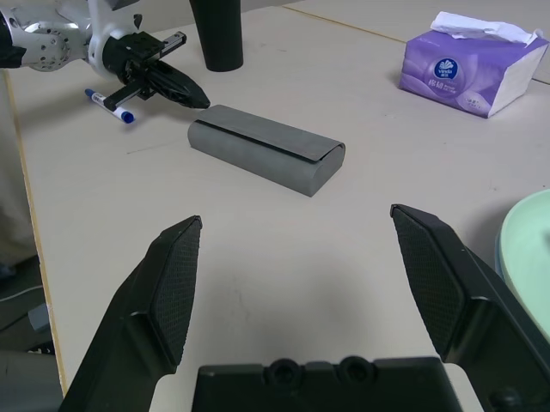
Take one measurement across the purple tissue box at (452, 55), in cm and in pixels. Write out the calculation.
Physical span ≈ 14.5 cm
Endpoints: (409, 41), (529, 81)
Apparent span = √((529 - 409)² + (81 - 41)²) = 126 px
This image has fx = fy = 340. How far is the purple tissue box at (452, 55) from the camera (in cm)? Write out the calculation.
Distance from the camera = focal length · physical span / apparent span = 340 · 14.5 / 126 = 39.1 cm
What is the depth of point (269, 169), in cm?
31.3
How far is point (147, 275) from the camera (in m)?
0.091
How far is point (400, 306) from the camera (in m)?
0.213
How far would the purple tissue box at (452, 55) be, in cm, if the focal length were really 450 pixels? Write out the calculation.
Distance from the camera = focal length · physical span / apparent span = 450 · 14.5 / 126 = 51.8 cm
